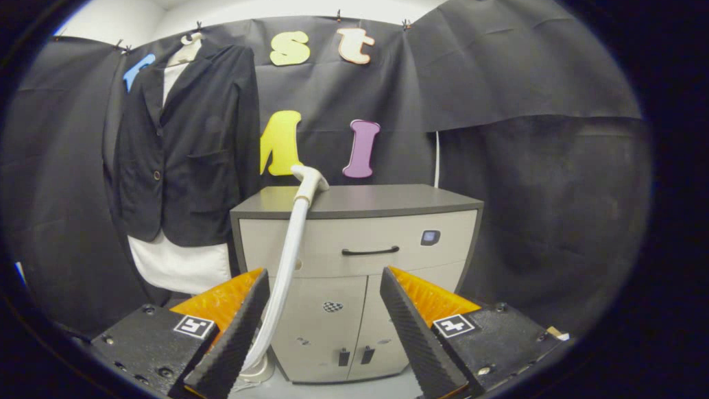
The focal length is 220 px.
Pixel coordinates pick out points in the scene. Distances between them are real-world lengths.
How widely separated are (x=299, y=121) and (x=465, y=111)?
0.68 meters

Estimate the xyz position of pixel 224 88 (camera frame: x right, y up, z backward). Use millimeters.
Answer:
(-294, 297, -394)

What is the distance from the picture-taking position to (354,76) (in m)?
0.88

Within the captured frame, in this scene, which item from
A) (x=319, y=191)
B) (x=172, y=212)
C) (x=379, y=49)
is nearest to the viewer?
(x=172, y=212)

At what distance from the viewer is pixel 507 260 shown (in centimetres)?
69.8

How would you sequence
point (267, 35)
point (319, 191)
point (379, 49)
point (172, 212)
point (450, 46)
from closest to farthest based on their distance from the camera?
1. point (172, 212)
2. point (319, 191)
3. point (450, 46)
4. point (267, 35)
5. point (379, 49)

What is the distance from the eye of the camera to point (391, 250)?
423mm

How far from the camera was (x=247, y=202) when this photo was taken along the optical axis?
43.3cm

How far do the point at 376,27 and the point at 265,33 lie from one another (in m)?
0.59

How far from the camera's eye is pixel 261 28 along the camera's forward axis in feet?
2.34

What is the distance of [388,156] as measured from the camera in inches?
40.12

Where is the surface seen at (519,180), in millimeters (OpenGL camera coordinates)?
(578, 65, -621)

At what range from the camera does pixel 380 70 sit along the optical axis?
35.79 inches

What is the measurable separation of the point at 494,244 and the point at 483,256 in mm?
92

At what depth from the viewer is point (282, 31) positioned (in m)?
0.74

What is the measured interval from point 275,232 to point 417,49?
1.15 meters

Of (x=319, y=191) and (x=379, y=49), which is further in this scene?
(x=379, y=49)

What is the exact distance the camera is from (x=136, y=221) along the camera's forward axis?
1.156 ft

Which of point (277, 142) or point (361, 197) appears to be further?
point (277, 142)

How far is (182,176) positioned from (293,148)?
21.68 inches

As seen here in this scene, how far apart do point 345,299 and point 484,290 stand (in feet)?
2.37

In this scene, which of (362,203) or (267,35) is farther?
(267,35)

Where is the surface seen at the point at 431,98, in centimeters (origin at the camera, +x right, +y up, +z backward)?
(36.9, 52.2, -89.1)
